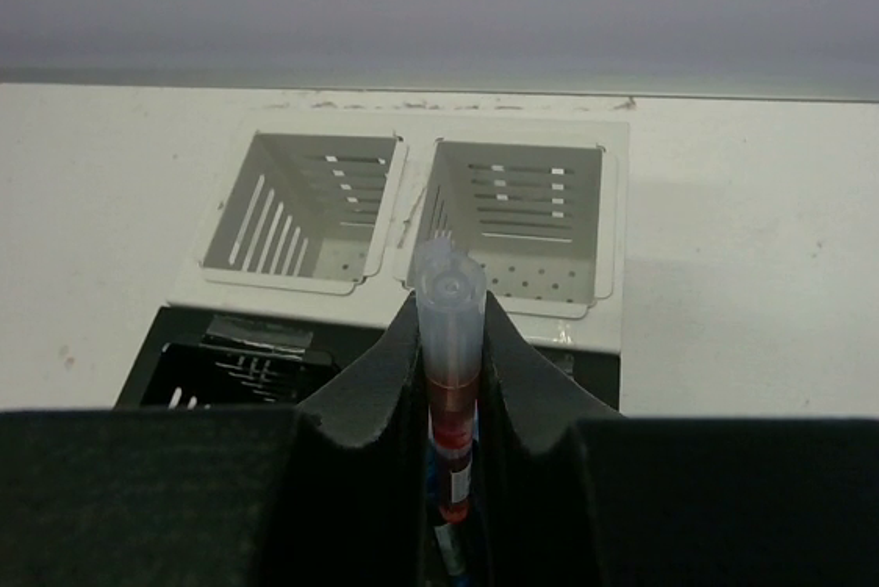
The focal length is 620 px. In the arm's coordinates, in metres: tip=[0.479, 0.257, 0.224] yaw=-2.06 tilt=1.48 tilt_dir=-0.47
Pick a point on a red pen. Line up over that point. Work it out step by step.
Red pen: at (451, 307)
Where the gripper would land: (516, 479)
Error right in the picture ~ 0.005 m, ignoring height (the point only appears left of the landing spot because of the viewpoint)
Error up in the picture ~ -0.021 m, ignoring height (the point only appears above the landing spot because of the viewpoint)
Picture right, in the arm's axes = (cos(yaw), sin(yaw)) = (cos(-2.06), sin(-2.06)) = (-0.470, -0.883)
Picture up, in the arm's axes = (-sin(yaw), cos(yaw)) = (0.883, -0.470)
Move = error right * picture right + error up * picture up = 0.005 * (-0.470, -0.883) + (-0.021) * (0.883, -0.470) = (-0.021, 0.005) m
Target = tip + move = (0.479, 0.257) + (-0.021, 0.005) = (0.458, 0.262) m
Length of the move = sqrt((-0.021)**2 + 0.005**2) = 0.022 m
Lined up before moving (within 0.02 m)? 0.022 >= 0.02, so no
